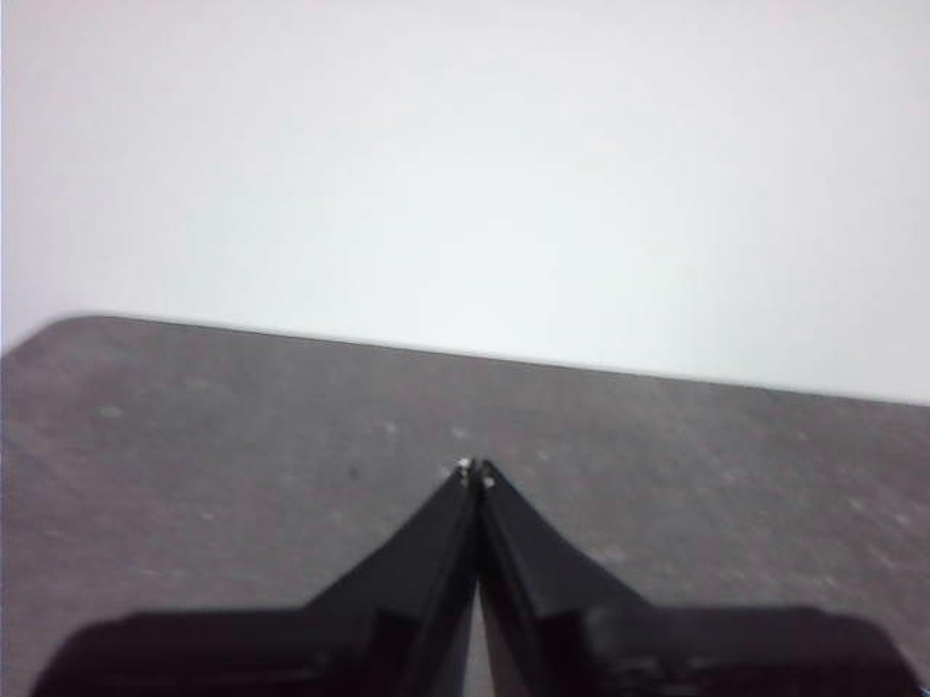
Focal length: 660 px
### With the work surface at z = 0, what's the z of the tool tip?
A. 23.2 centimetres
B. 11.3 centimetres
A. 23.2 centimetres

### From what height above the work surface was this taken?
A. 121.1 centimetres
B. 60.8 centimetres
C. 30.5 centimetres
C. 30.5 centimetres

